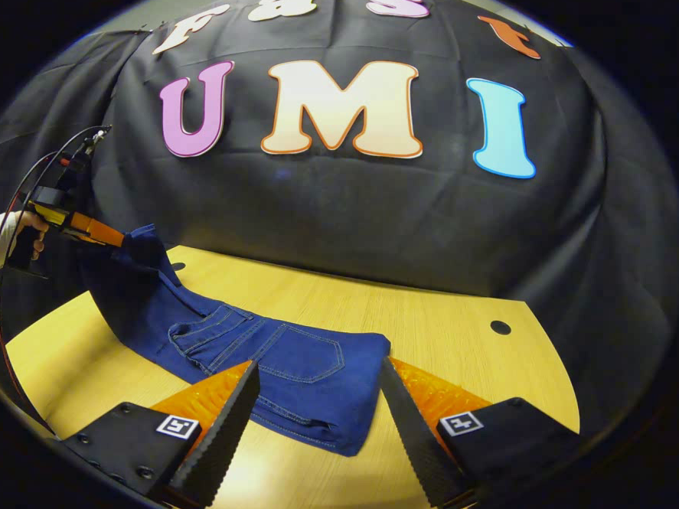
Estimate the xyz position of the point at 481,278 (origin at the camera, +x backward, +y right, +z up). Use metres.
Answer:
(-0.554, 0.371, -0.069)

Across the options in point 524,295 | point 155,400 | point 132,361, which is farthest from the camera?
point 524,295

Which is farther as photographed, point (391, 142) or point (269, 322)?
point (391, 142)

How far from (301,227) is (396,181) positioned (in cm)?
25.5

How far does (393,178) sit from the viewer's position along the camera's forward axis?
494 millimetres

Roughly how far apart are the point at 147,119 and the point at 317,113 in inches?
20.24

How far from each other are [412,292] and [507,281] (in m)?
0.28

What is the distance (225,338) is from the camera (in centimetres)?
32.5

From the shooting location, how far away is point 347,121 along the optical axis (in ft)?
1.51

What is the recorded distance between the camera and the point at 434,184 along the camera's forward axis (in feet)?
1.58

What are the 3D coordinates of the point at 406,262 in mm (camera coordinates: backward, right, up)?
(-569, 162, -20)

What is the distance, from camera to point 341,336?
378mm

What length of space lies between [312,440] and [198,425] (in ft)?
0.72

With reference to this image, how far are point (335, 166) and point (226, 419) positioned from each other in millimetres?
526

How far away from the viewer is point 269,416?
0.22m

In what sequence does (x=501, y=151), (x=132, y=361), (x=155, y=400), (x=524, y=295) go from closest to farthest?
(x=155, y=400), (x=132, y=361), (x=501, y=151), (x=524, y=295)

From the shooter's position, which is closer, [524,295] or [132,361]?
[132,361]

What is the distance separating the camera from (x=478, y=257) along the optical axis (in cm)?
52.9

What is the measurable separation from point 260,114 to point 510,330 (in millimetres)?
822

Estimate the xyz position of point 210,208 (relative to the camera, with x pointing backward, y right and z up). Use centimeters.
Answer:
(-59.6, -35.3, 14.7)

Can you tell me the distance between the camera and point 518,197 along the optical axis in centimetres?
44.8

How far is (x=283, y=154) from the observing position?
0.51 metres

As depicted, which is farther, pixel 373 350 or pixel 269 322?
pixel 269 322
